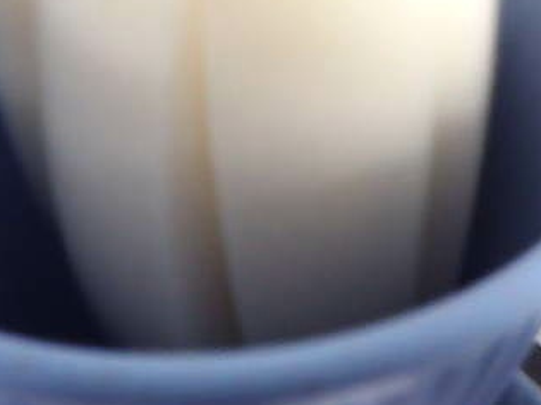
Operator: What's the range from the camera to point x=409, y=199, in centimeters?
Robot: Approx. 11.5 cm.
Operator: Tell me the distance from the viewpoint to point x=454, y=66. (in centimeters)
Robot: Approx. 10.6 cm.
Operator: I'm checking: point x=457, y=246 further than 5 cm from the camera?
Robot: Yes.
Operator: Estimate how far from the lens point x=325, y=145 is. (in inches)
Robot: Approx. 4.3 in.
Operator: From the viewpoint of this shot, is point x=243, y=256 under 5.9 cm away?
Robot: No.
